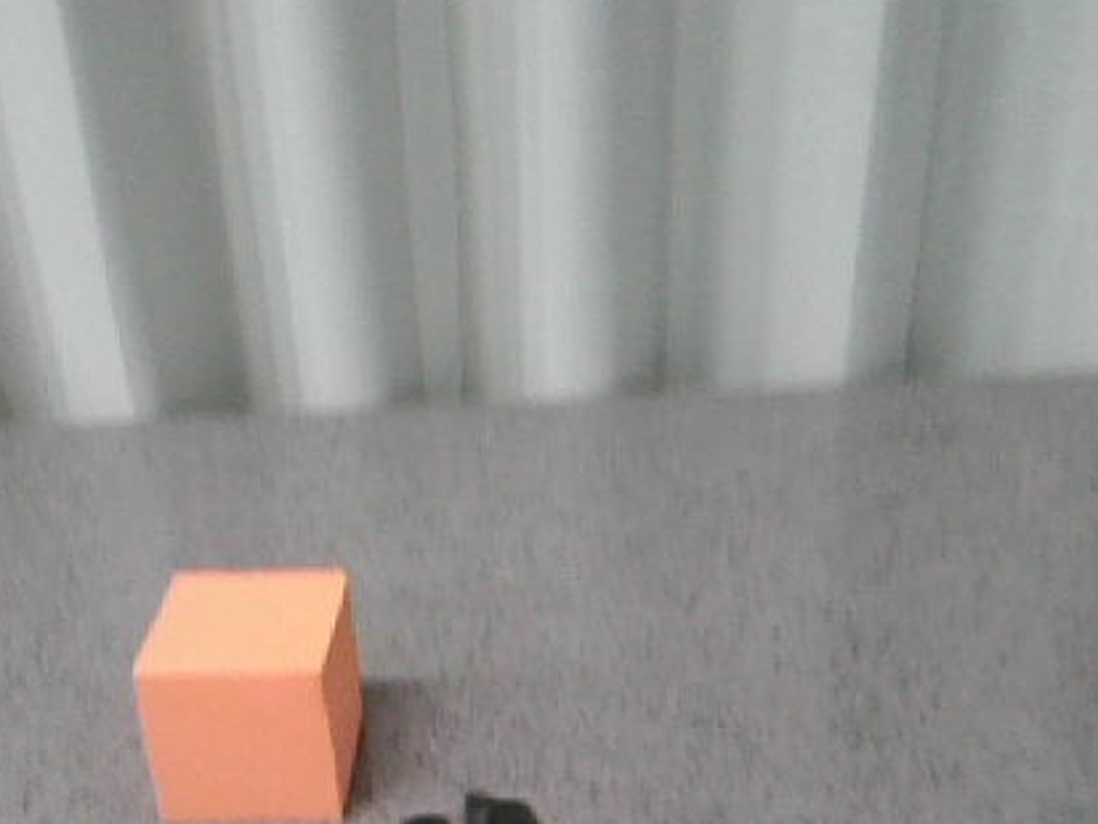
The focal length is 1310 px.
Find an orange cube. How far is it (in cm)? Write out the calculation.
Pixel: (248, 657)
Opposite edges: (247, 572), (247, 820)
Size in pixels = 820 - 572 = 248 px
Real size ≈ 8.3 cm
Depth = focal length × real size / size in pixels = 1310 × 8.3 / 248 = 43.8 cm
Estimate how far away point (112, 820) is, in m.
0.439
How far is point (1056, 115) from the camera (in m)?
0.651
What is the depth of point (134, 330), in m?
0.708
